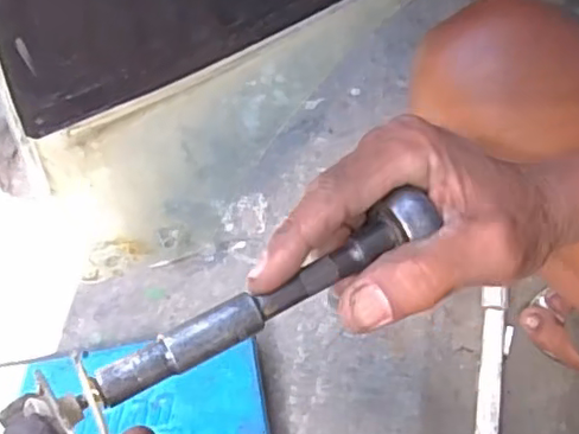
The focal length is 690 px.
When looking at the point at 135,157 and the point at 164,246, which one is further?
the point at 164,246

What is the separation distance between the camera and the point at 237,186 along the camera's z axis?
751 mm

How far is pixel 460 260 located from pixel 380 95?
0.58 meters

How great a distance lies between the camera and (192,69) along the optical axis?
0.50 metres

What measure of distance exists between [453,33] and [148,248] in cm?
31.4

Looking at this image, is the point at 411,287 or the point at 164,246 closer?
the point at 411,287

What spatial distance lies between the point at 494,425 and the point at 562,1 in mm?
528

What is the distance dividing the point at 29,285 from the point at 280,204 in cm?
27.4

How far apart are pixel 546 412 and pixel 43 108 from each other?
0.52 metres

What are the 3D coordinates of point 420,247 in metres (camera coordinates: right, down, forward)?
(0.050, 0.011, 0.263)

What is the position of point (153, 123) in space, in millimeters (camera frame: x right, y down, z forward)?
(-101, -69, 517)

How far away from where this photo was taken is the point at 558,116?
0.38m

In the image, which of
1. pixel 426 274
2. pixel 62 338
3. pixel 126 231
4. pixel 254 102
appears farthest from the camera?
pixel 254 102

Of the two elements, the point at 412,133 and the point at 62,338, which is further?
the point at 62,338

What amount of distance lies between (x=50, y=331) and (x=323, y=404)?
0.928 ft

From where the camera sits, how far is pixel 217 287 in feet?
2.33

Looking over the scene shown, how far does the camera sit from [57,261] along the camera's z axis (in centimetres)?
72.9

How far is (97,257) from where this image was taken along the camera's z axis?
577 mm

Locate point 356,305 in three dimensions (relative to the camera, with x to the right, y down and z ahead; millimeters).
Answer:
(26, 34, 264)

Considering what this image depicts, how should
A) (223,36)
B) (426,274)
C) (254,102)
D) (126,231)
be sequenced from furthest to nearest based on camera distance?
(254,102)
(126,231)
(223,36)
(426,274)

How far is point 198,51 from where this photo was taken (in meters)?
0.49

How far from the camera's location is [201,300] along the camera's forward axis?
701 mm

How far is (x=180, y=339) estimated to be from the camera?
254 mm
